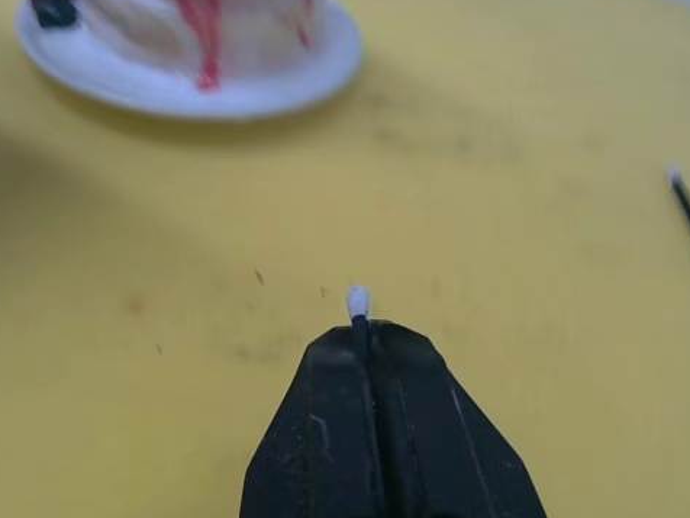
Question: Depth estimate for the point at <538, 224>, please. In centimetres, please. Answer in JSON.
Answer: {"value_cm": 18.4}

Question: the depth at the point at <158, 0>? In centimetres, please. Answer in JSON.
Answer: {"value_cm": 16.8}

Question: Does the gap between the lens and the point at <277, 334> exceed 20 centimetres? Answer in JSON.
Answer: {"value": false}

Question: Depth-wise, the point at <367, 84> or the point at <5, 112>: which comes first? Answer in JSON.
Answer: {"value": "point at <5, 112>"}

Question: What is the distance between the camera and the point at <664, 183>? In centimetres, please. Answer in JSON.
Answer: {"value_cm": 21.6}

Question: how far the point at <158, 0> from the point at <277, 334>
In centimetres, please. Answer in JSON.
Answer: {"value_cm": 10.8}

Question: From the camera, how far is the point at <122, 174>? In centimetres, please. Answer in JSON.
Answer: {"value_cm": 16.4}

